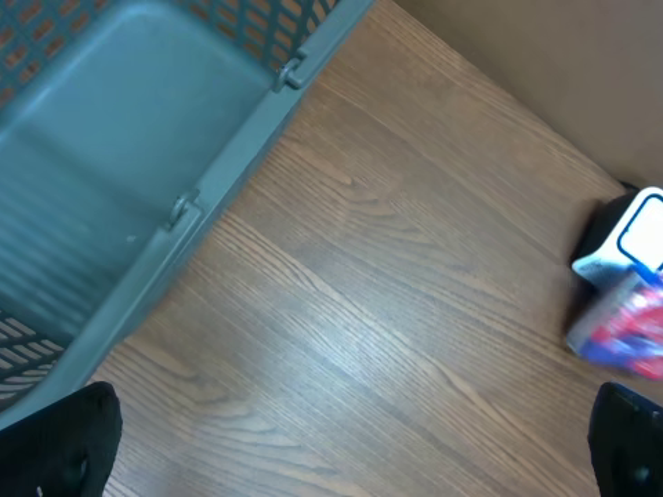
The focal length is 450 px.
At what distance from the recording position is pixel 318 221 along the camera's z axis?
1.755 ft

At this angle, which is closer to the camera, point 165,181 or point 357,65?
point 165,181

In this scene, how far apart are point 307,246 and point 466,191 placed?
8.86 inches

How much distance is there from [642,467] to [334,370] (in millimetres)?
446

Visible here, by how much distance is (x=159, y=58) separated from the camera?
52.1cm

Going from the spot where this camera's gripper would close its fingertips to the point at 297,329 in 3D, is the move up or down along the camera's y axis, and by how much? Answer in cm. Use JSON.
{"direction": "down", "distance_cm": 5.7}

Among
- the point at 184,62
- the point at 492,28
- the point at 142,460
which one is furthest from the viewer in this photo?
the point at 492,28

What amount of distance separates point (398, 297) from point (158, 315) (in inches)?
10.63

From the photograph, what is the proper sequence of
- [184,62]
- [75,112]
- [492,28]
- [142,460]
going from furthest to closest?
[492,28]
[184,62]
[75,112]
[142,460]

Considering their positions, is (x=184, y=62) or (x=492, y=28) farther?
(x=492, y=28)

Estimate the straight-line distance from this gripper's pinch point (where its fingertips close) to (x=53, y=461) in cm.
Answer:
5.3

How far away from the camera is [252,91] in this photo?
0.534 metres

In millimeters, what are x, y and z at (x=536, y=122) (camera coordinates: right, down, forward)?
(294, -181, 629)

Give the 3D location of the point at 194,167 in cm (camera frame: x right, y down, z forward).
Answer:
(-15.3, -9.0, 50.6)

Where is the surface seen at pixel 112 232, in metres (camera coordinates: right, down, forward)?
(-0.229, -0.017, 0.476)

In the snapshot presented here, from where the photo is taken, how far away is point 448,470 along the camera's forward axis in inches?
20.00

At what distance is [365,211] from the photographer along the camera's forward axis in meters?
0.550

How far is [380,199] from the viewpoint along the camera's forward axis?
0.557 meters

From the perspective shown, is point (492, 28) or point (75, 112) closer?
point (75, 112)

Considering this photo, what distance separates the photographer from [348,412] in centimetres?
49.9

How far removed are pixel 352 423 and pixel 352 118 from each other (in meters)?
0.368

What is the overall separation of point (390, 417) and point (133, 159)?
1.328 ft

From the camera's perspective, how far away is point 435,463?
50.7 cm

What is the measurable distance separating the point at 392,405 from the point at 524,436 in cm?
17.3

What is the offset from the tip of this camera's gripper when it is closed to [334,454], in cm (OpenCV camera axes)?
(0.1, 19.1, 39.2)

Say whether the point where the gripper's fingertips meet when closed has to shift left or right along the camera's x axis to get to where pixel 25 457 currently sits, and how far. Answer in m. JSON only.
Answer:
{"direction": "left", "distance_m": 0.051}

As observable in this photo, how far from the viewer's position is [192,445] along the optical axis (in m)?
0.462
